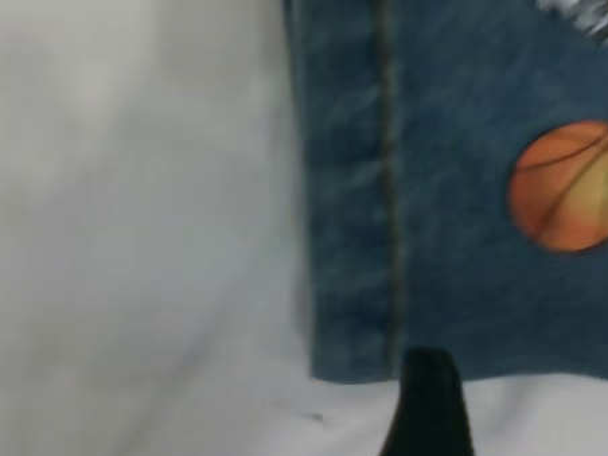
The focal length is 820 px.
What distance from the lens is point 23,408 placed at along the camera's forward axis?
0.623 feet

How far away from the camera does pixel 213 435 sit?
0.195 m

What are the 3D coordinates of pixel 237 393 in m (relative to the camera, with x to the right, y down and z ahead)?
(-0.015, 0.039, 0.193)

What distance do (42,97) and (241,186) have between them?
0.045 m

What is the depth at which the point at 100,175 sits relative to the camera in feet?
0.586

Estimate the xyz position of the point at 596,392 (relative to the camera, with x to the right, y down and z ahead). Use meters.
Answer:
(0.073, 0.041, 0.205)

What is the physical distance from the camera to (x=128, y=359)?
193 millimetres

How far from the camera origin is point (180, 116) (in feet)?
0.584

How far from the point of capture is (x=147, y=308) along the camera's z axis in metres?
0.190

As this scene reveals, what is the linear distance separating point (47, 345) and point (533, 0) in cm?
13.0

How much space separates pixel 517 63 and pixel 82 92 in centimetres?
9.1

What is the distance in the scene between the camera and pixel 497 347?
0.618 feet

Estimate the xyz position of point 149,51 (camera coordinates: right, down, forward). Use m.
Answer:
(-0.032, -0.036, 0.171)

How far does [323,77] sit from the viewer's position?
17.2cm

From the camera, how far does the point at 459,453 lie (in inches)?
3.73

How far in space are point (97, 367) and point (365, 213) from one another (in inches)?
2.82

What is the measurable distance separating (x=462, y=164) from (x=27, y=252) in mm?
96

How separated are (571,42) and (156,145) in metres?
0.091
